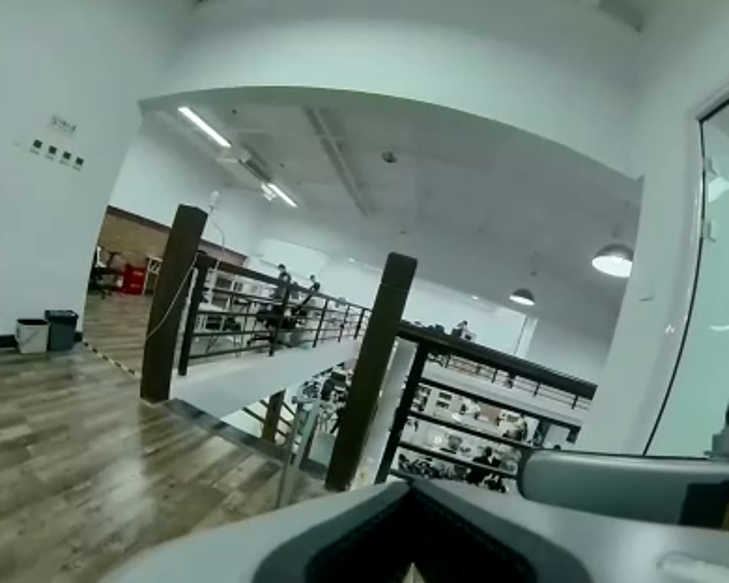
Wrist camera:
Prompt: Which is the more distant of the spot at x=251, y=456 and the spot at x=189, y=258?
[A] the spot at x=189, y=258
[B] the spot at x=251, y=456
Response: [A]

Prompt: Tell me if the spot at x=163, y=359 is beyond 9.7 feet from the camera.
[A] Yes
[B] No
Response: [B]

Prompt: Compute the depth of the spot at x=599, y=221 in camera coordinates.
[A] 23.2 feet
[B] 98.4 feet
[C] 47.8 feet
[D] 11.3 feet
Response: [D]

